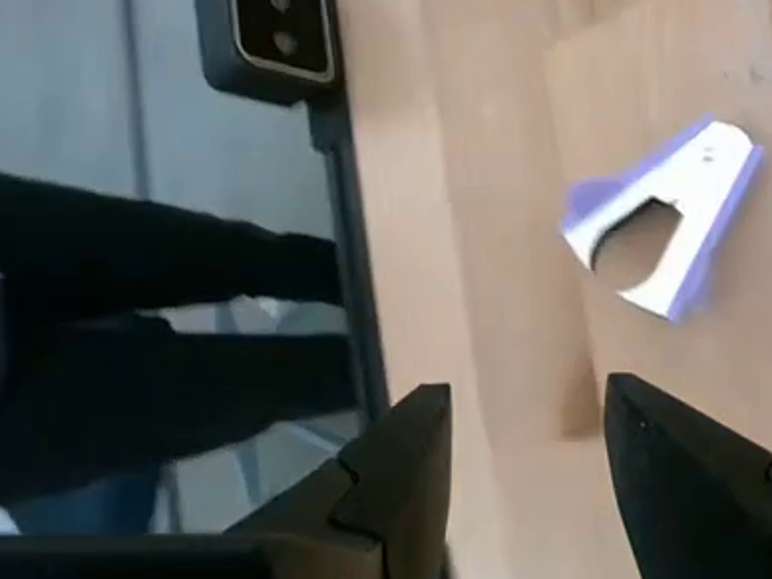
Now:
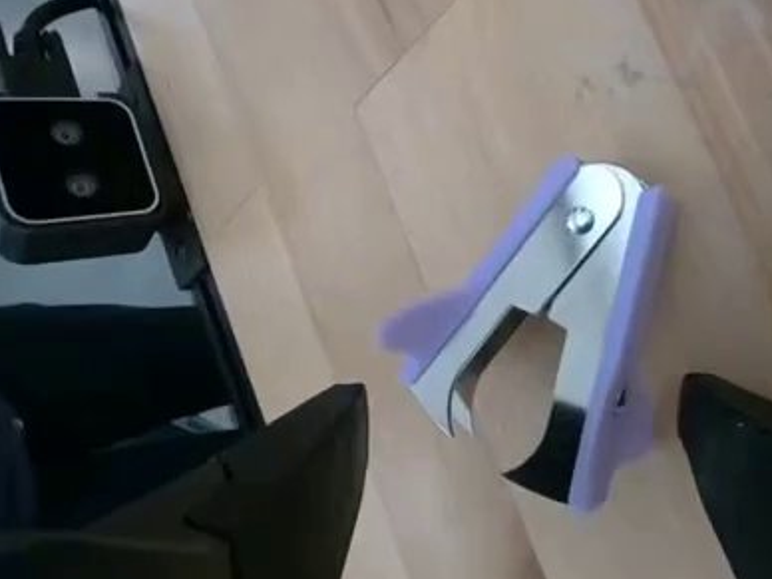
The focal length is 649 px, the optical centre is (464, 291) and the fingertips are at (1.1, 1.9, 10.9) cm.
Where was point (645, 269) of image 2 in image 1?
[740, 192]
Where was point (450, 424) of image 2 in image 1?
[590, 261]
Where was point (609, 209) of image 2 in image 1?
[728, 152]
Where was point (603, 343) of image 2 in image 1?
[708, 227]
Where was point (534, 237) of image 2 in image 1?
[674, 158]
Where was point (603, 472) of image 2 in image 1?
[688, 303]
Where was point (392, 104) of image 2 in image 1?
[577, 54]
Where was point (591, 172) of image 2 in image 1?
[722, 128]
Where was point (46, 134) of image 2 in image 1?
out of view
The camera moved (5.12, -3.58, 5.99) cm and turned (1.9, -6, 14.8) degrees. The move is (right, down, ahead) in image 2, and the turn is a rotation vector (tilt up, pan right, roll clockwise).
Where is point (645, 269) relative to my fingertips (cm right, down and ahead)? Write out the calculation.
In image 1: (740, 192)
Lens distortion: small
With the camera's turn undone = (740, 192) rotated by (-1.9, 6, -14.8) degrees = (787, 130)
Shift in x = 787 - 645 = 142 px
Pixels from centre = 787 - 464 = 323 px
Depth = (focal length * move right - pixels from centre * move ahead) / shift = (649 * 5.12 - 323 * 5.99) / 142 = (3322.88 - 1934.77) / 142 = 1388.11 / 142 = 9.8 cm
Right of the camera = (x - centre x) * depth / focal length = (645 - 464) * 9.8 / 649 = 2.7 cm
Down from the camera = (y - centre y) * depth / focal length = (269 - 291) * 9.8 / 649 = -0.3 cm
Offset = (right, down, depth) - fingertips = (2.7, -0.3, 9.8) - (1.1, 1.9, 10.9) = (1.6, -2.2, -1.1) cm
Between the fingers? no
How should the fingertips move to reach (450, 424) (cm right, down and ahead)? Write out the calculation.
In image 1: (590, 261)
Lens distortion: small
With the camera's turn undone = (590, 261) rotated by (-1.9, 6, -14.8) degrees = (652, 241)
Shift in x = 652 - 450 = 202 px
Pixels from centre = 652 - 464 = 188 px
Depth = (focal length * move right - pixels from centre * move ahead) / shift = (649 * 5.12 - 188 * 5.99) / 202 = (3322.88 - 1126.12) / 202 = 2196.76 / 202 = 10.9 cm
Right of the camera = (x - centre x) * depth / focal length = (450 - 464) * 10.9 / 649 = -0.2 cm
Down from the camera = (y - centre y) * depth / focal length = (424 - 291) * 10.9 / 649 = 2.2 cm
Offset = (right, down, depth) - fingertips = (-0.2, 2.2, 10.9) - (1.1, 1.9, 10.9) = (-1.3, 0.3, 0.0) cm
Between the fingers? yes
